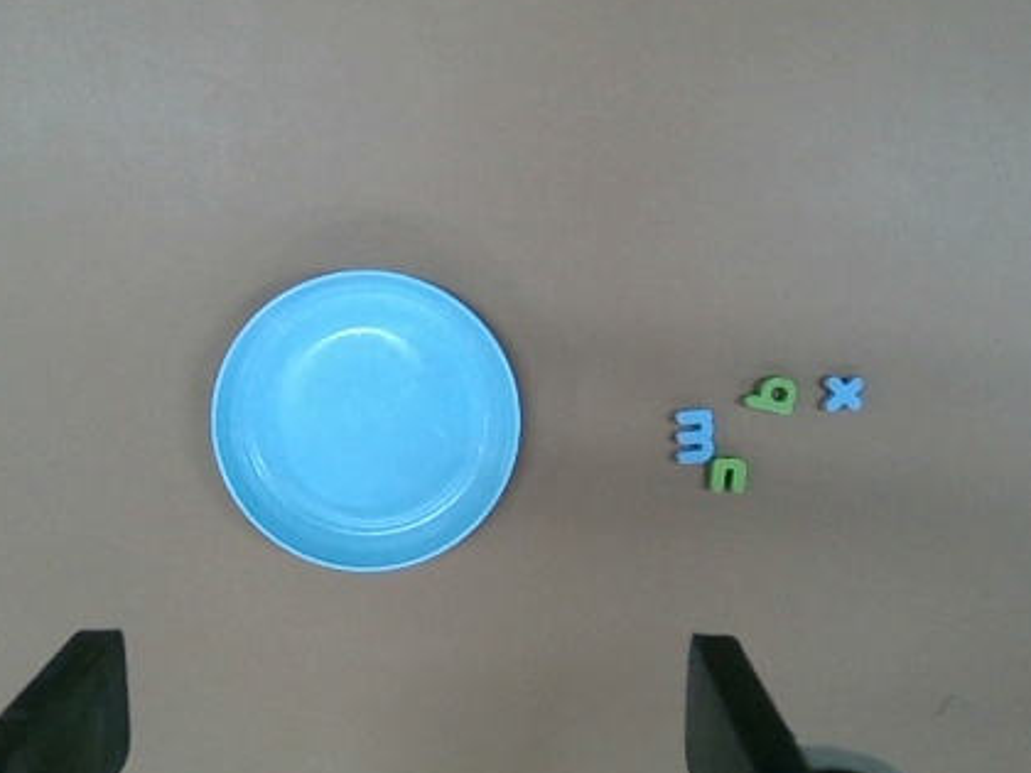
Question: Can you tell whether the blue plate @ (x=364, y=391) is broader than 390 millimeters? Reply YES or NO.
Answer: NO.

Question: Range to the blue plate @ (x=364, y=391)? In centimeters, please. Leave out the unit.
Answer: 63.5

